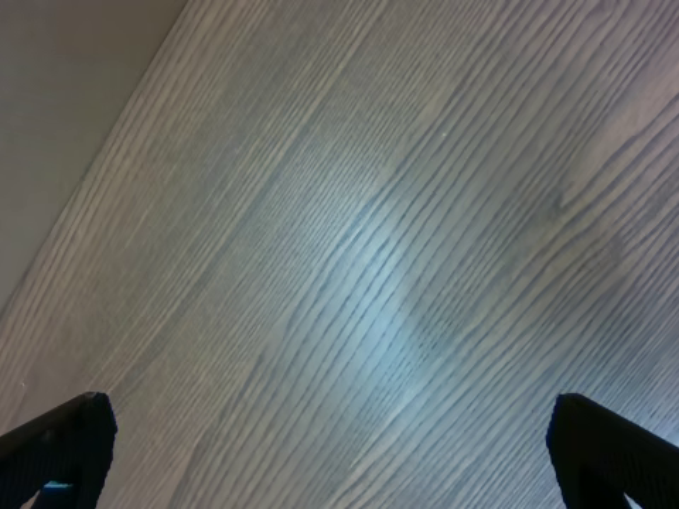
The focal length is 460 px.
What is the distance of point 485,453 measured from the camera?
0.36 m

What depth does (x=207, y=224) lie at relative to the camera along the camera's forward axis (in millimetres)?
416

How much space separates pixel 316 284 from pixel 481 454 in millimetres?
189

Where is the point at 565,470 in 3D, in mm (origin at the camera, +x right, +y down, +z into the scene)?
(44, 42, 90)

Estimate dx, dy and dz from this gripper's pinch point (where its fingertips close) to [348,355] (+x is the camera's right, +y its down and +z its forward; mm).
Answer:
(11, 51, 293)

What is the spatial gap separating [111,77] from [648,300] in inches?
18.80

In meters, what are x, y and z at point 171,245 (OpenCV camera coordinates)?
(-0.157, -0.009, 0.424)

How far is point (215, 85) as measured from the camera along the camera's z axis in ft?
1.36

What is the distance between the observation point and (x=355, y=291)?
38.6 centimetres

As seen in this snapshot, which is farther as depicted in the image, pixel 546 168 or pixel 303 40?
pixel 303 40

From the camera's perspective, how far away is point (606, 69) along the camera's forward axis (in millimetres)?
345

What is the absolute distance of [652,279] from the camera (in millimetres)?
338

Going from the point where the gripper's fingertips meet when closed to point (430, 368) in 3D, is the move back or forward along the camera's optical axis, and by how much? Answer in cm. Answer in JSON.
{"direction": "forward", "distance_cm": 27.8}

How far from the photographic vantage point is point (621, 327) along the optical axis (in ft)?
1.12

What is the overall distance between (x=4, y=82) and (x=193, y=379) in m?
0.28

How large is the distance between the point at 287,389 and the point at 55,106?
31.2cm

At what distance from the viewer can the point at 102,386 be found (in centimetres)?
44.1

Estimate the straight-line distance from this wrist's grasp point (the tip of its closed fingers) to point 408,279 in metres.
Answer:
0.29

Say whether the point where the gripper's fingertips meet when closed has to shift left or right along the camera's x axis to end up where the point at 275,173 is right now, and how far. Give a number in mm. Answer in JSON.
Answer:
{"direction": "left", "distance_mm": 53}

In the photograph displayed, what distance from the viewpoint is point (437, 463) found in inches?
14.65

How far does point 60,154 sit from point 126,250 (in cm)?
10.5

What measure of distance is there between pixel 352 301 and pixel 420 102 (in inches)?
6.80

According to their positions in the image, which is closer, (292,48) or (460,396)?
(460,396)

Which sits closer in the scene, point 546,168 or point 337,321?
point 546,168

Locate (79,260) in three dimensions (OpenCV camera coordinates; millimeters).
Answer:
(-258, 6, 446)
